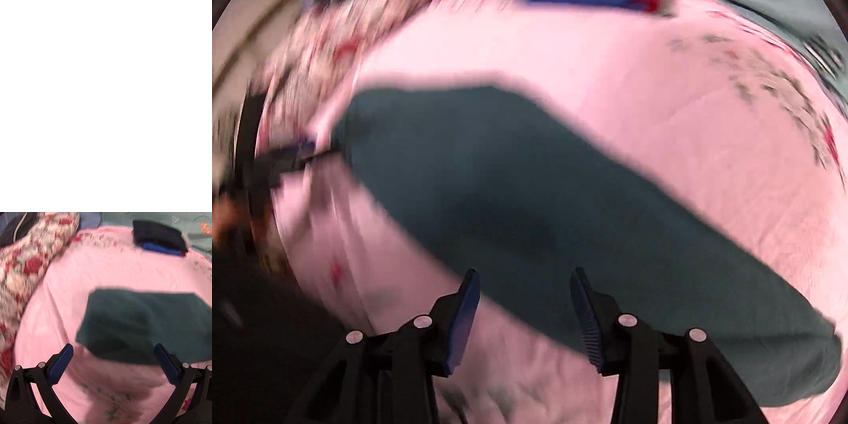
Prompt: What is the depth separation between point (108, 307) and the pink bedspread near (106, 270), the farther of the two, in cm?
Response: It's 6.4 centimetres deeper.

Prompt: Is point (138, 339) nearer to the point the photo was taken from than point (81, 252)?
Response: yes

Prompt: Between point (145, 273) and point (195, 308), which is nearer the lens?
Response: Point (195, 308), it seems.

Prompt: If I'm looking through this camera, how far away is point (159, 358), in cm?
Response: The depth is 8.8 centimetres.

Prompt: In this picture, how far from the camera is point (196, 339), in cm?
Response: The camera is 13.4 centimetres from point (196, 339).

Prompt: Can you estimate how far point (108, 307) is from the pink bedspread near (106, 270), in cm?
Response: The distance is about 12.1 centimetres.

